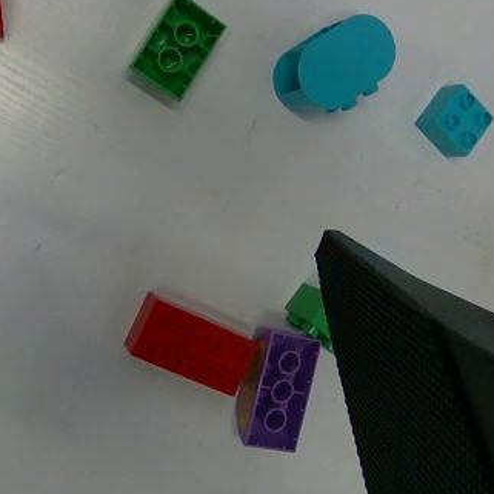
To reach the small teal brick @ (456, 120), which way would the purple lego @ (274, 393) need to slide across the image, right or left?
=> Right.
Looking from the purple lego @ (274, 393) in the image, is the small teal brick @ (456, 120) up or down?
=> Up.
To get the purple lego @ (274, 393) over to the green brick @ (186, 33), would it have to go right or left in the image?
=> Left.
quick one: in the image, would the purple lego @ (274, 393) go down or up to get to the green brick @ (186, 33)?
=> Up.
